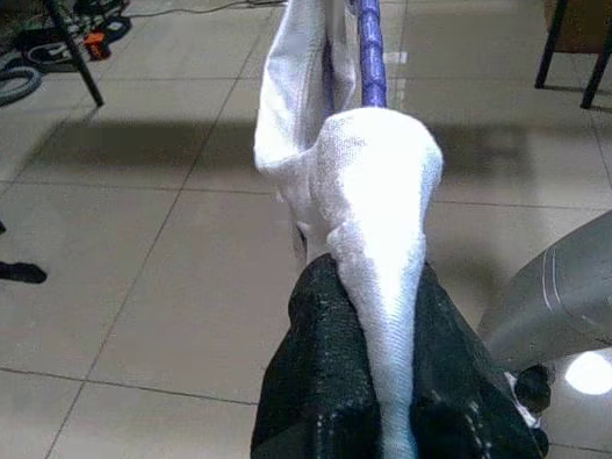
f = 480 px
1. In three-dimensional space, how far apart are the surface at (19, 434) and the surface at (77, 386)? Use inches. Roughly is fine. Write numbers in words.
five inches
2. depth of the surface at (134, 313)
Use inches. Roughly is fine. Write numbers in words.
forty-one inches
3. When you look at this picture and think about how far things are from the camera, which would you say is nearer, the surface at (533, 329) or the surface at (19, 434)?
the surface at (533, 329)
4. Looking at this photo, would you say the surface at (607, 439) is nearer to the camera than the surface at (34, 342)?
yep
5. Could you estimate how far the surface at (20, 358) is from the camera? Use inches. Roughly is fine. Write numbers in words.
thirty-nine inches
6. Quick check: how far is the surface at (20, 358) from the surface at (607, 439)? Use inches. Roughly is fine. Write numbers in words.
forty-five inches
